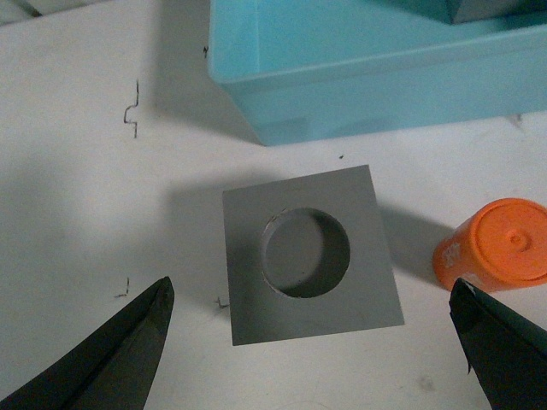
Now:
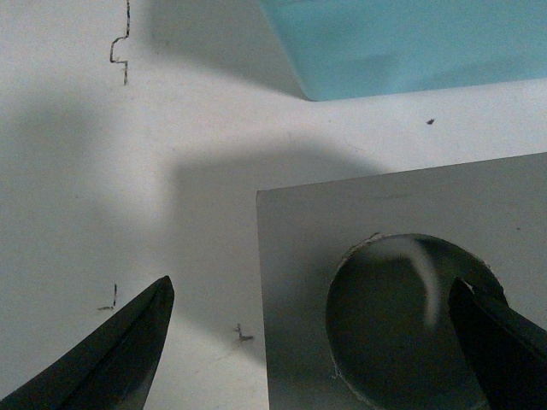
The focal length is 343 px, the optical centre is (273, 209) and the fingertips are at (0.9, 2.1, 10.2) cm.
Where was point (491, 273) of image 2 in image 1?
[340, 224]
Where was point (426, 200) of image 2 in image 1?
[310, 190]
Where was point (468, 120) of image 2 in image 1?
[361, 155]
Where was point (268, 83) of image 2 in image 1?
[237, 135]
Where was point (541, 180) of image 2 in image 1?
[366, 178]
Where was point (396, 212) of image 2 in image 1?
[295, 197]
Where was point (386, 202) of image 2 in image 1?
[290, 192]
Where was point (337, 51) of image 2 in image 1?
[273, 117]
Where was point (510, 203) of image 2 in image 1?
[351, 189]
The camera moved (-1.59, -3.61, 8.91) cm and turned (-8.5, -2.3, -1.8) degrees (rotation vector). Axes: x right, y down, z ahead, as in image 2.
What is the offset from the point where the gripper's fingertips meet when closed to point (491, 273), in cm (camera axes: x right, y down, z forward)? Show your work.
Match in image 1: (340, 224)
Lens distortion: small
Without the rotation = (340, 224) rotated by (8.5, 2.3, 1.8) degrees = (355, 175)
Parallax in x = 355 - 491 = -136 px
Pixels from centre = 355 - 273 = 82 px
Depth = (focal length × move right - pixels from centre × move ahead) / parallax = (343 × (-1.59) - 82 × 8.91) / (-136) = (-545.37 - 730.62) / (-136) = -1275.99 / (-136) = 9.4 cm
Right of the camera = (x - centre x) × depth / focal length = (491 - 273) × 9.4 / 343 = 6.0 cm
Down from the camera = (y - centre y) × depth / focal length = (273 - 209) × 9.4 / 343 = 1.8 cm
From the fingertips = (right, down, depth) - fingertips = (6.0, 1.8, 9.4) - (0.9, 2.1, 10.2) = (5.1, -0.3, -0.8) cm
Between the fingers? no
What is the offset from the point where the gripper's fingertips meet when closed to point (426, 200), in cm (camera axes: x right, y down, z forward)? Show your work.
Match in image 1: (310, 190)
Lens distortion: small
Without the rotation = (310, 190) rotated by (8.5, 2.3, 1.8) degrees = (326, 139)
Parallax in x = 326 - 426 = -100 px
Pixels from centre = 326 - 273 = 53 px
Depth = (focal length × move right - pixels from centre × move ahead) / parallax = (343 × (-1.59) - 53 × 8.91) / (-100) = (-545.37 - 472.23) / (-100) = -1017.6 / (-100) = 10.2 cm
Right of the camera = (x - centre x) × depth / focal length = (426 - 273) × 10.2 / 343 = 4.5 cm
Down from the camera = (y - centre y) × depth / focal length = (200 - 209) × 10.2 / 343 = -0.3 cm
From the fingertips = (right, down, depth) - fingertips = (4.5, -0.3, 10.2) - (0.9, 2.1, 10.2) = (3.6, -2.4, 0.0) cm
Between the fingers? no
